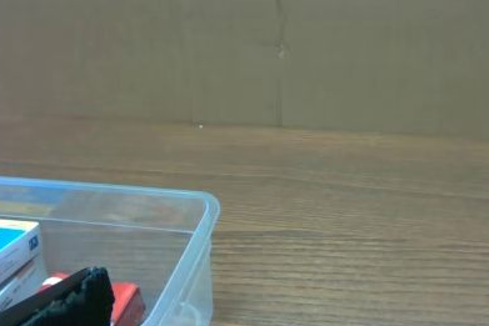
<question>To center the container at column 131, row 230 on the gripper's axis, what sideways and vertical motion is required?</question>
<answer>left: 5.1 in, down: 4.7 in</answer>
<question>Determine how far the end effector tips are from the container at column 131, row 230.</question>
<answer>10.0 in</answer>
